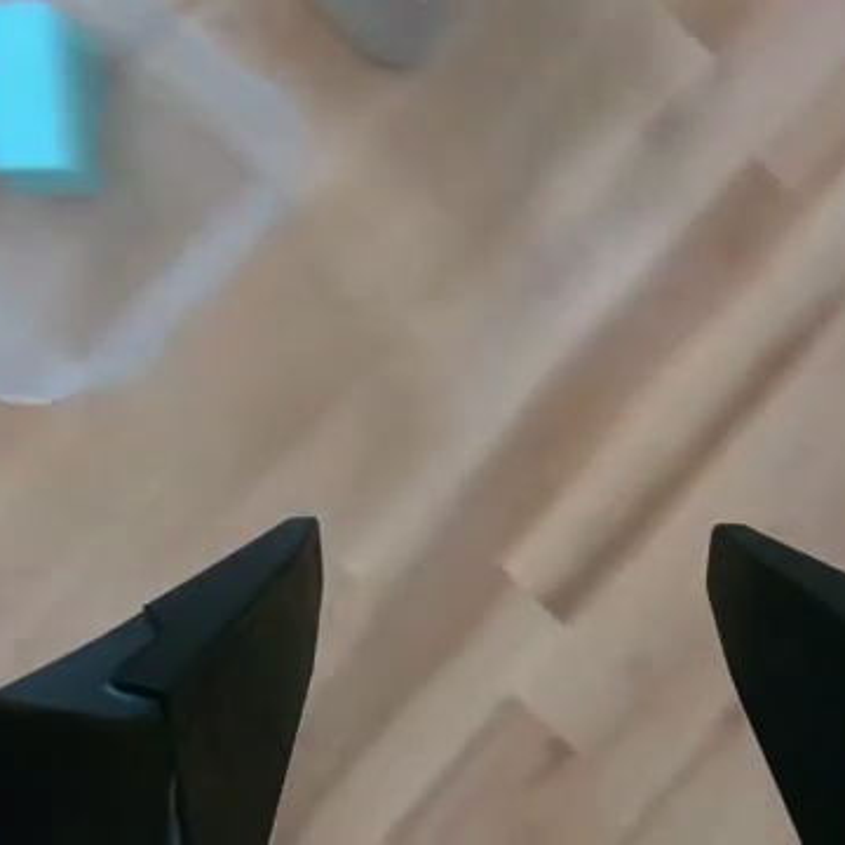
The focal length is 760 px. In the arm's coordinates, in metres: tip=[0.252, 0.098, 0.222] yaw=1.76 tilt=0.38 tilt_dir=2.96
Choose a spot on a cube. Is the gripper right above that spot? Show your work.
Cube: pixel (38, 85)
Spot straight below the gripper: (420, 476)
Gap right in the picture ≈ -0.139 m
Gap up in the picture ≈ 0.145 m
Picture right, in the arm's axes = (cos(yaw), sin(yaw)) = (cos(1.76), sin(1.76)) = (-0.188, 0.982)
Picture up, in the arm's axes = (-sin(yaw), cos(yaw)) = (-0.982, -0.188)
Move = gap right × picture right + gap up × picture up = -0.139 × (-0.188, 0.982) + 0.145 × (-0.982, -0.188) = (-0.116, -0.164) m
Target = tip + move = (0.252, 0.098) + (-0.116, -0.164) = (0.136, -0.066) m
Distance to move = √((-0.116)² + (-0.164)²) = 0.201 m
Lined up (within 0.02 m)? 0.201 ≥ 0.02, so no
